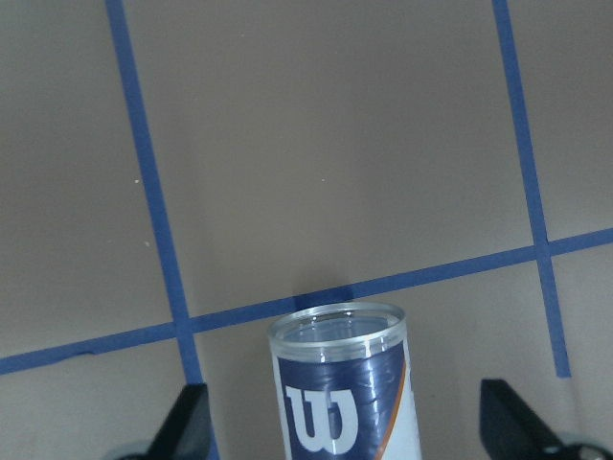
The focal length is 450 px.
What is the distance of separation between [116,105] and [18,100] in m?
0.056

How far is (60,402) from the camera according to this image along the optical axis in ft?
0.874

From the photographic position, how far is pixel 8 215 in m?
0.261

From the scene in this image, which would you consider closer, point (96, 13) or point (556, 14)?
point (96, 13)

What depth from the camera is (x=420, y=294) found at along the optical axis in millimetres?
284

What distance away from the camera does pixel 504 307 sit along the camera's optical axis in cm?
29.0

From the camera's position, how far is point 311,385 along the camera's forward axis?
20.8 centimetres

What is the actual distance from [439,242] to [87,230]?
0.710 ft

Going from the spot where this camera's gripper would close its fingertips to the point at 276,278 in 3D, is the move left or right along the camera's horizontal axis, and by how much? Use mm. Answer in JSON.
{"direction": "left", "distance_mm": 32}

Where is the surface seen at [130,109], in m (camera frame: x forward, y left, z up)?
(0.265, 0.105, 0.073)

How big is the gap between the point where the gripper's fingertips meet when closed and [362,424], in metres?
0.055

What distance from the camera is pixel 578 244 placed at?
29.3 cm

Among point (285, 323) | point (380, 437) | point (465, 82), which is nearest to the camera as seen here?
point (380, 437)

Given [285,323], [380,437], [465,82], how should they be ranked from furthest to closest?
[465,82] > [285,323] > [380,437]

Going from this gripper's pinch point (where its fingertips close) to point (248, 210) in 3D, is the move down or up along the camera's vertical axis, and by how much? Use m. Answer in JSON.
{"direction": "up", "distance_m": 0.071}

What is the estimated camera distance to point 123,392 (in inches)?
10.61

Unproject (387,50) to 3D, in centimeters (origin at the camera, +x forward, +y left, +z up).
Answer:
(27.7, -5.0, 11.3)

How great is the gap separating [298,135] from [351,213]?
58 mm

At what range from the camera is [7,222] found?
0.261 m

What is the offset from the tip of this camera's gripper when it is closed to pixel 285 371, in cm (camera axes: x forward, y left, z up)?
(5.5, 2.3, -1.0)

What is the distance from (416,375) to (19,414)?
0.243 meters

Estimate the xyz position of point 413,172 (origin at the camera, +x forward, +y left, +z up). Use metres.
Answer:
(0.282, -0.067, 0.038)

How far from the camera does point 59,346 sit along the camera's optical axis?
265mm

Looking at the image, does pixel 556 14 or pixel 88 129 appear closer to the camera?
pixel 88 129

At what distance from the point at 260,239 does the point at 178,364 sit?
9.1 cm

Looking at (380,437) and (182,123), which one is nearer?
(380,437)

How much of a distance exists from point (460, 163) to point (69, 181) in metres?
0.240
